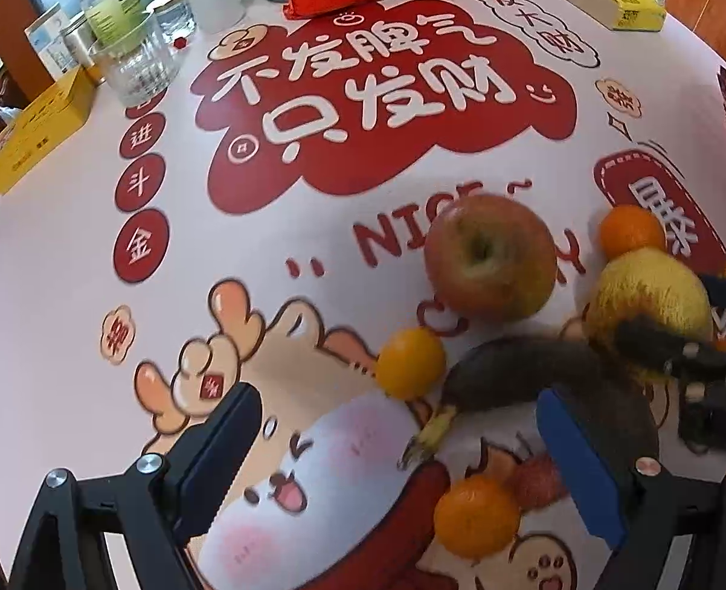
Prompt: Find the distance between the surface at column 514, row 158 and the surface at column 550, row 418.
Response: 199 millimeters.

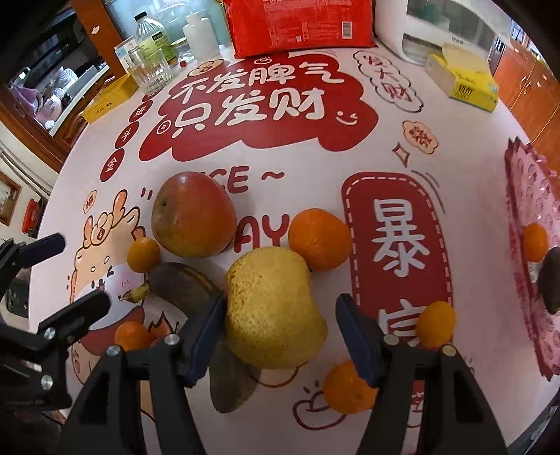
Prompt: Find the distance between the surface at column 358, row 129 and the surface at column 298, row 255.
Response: 175 millimeters.

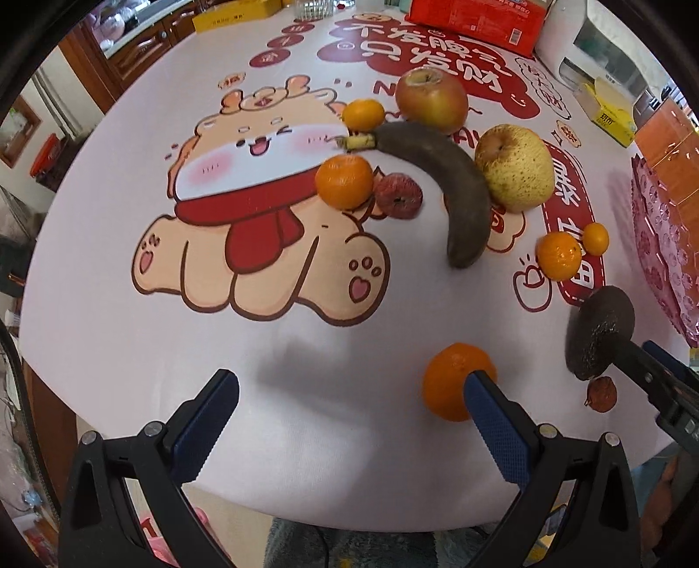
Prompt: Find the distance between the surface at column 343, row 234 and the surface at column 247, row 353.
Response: 102 millimeters.

